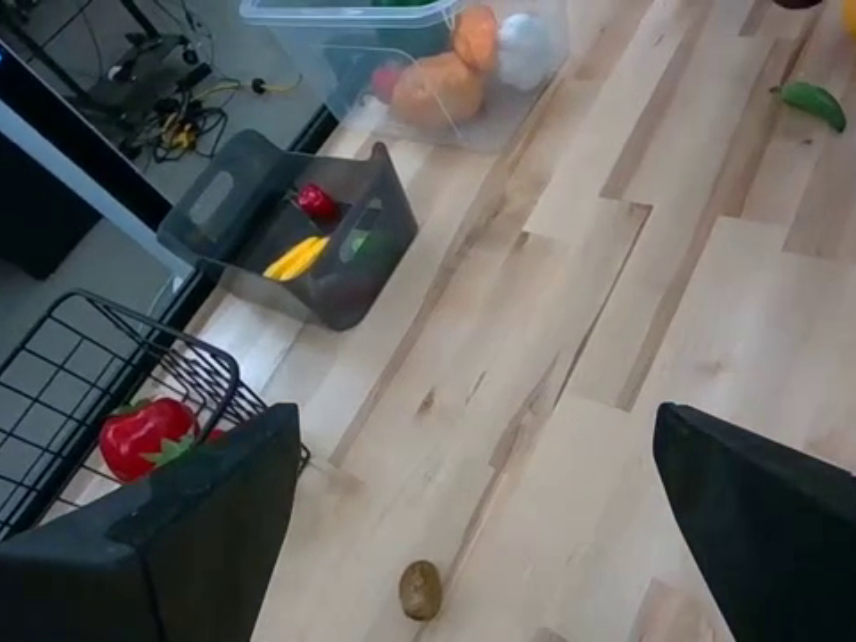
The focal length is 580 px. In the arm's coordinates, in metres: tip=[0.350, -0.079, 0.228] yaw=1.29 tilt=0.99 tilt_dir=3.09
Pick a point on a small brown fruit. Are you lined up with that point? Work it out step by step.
Small brown fruit: at (421, 589)
Going straight down, the gripper lands at: (603, 613)
Error right in the picture ~ -0.096 m
Error up in the picture ~ 0.015 m
Picture right, in the arm's axes = (cos(yaw), sin(yaw)) = (cos(1.29), sin(1.29)) = (0.277, 0.961)
Picture up, in the arm's axes = (-sin(yaw), cos(yaw)) = (-0.961, 0.277)
Move = error right * picture right + error up * picture up = -0.096 * (0.277, 0.961) + 0.015 * (-0.961, 0.277) = (-0.041, -0.088) m
Goal = tip + move = (0.350, -0.079) + (-0.041, -0.088) = (0.309, -0.167) m
Length of the move = sqrt((-0.041)**2 + (-0.088)**2) = 0.097 m
Lined up (within 0.02 m)? 0.097 >= 0.02, so no
